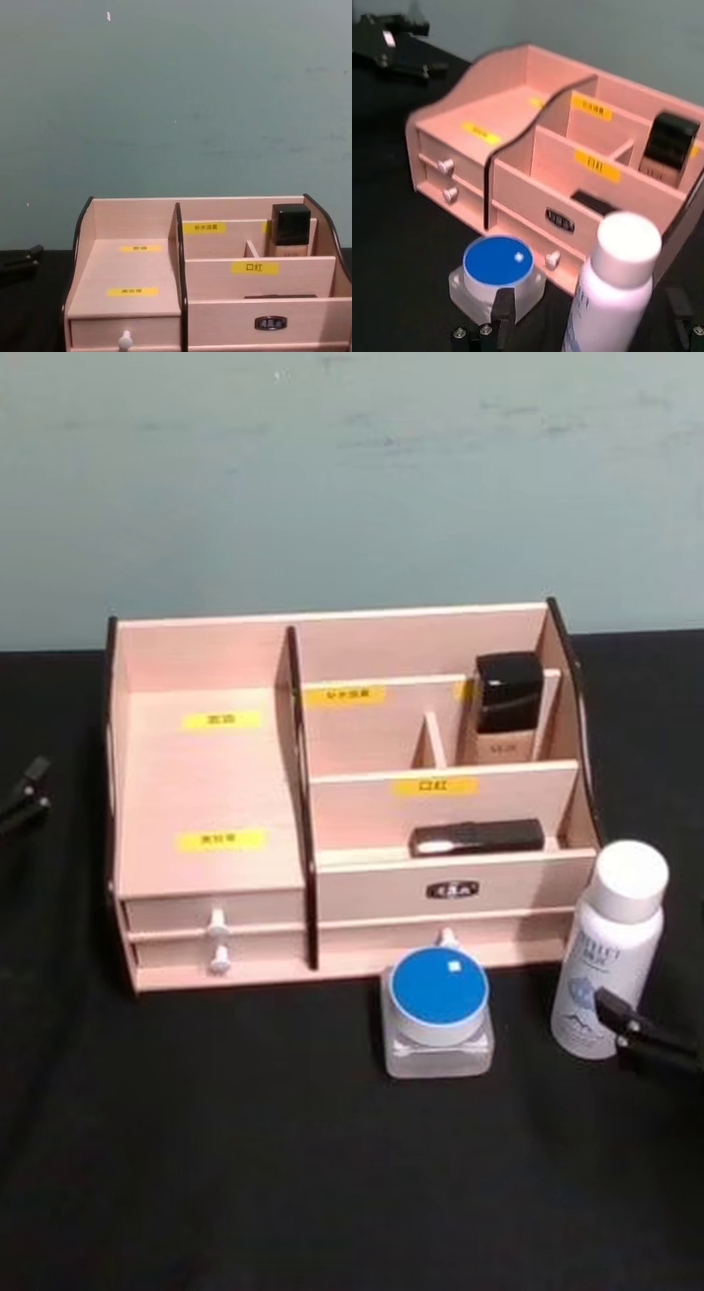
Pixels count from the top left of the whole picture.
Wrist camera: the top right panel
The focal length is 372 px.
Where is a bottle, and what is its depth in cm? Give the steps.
Location: (607, 303)
Opposite edges: (576, 289), (645, 306)
Apparent size = √((645 - 576)² + (306 - 289)²) = 71 px
Physical size ≈ 4.0 cm
Depth = focal length · physical size / apparent size = 372 · 4.0 / 71 = 21.0 cm
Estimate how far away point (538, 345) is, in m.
0.293
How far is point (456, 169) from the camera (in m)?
0.371
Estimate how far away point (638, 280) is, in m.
0.195
